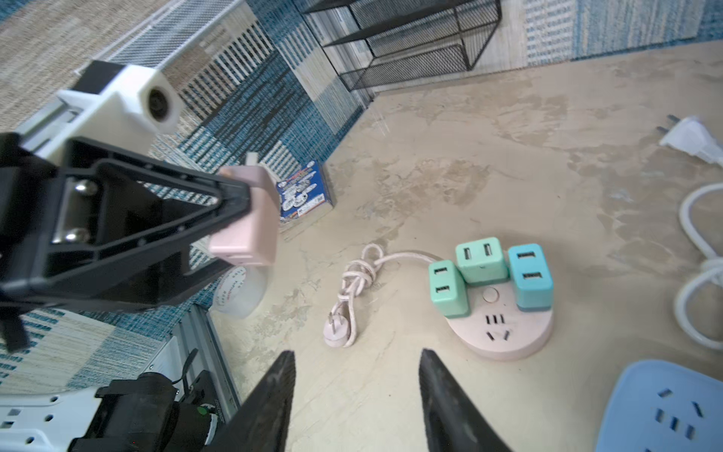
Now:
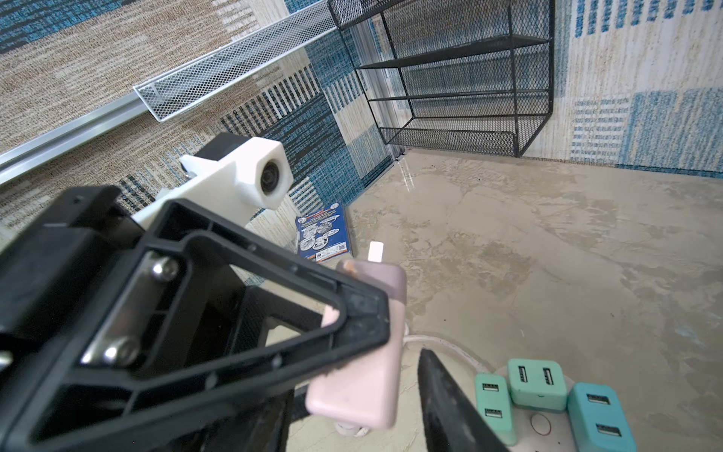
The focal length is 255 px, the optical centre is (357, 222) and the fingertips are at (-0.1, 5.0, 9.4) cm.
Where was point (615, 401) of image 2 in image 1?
[539, 253]
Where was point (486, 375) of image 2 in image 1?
[437, 262]
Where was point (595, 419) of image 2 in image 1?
[522, 270]
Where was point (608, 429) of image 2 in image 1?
[532, 275]
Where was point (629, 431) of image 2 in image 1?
[549, 273]
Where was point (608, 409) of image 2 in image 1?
[533, 260]
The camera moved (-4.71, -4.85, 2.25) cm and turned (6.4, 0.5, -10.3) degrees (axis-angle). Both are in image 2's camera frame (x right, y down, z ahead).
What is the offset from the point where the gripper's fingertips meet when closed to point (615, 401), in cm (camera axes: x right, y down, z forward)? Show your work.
In image 1: (539, 253)
Lens distortion: small
With the camera's turn undone = (539, 253) rotated by (-6.4, -0.5, 10.3) degrees = (529, 315)
Shift in x = 529 - 615 = -86 px
Pixels from centre = 529 - 357 = 172 px
Depth = (focal length × move right - pixels from centre × move ahead) / shift = (255 × (-4.71) - 172 × 2.25) / (-86) = (-1201.05 - 387) / (-86) = -1588.05 / (-86) = 18.5 cm
Right of the camera ≈ 18.8 cm
Down from the camera ≈ 12.2 cm
From the fingertips = (right, down, depth) - fingertips = (18.8, 12.2, 18.5) - (-0.1, 5.0, 9.4) = (18.9, 7.2, 9.1) cm
If I closed now, would that point be between the fingertips? no
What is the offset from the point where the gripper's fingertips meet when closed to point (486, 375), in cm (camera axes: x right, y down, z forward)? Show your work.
In image 1: (437, 262)
Lens distortion: small, but non-square pixels can throw off triangulation
Depth ≈ 22.6 cm
Right of the camera ≈ 11.4 cm
Down from the camera ≈ 12.7 cm
From the fingertips = (right, down, depth) - fingertips = (11.4, 12.7, 22.6) - (-0.1, 5.0, 9.4) = (11.5, 7.7, 13.2) cm
If I closed now, would that point be between the fingertips? no
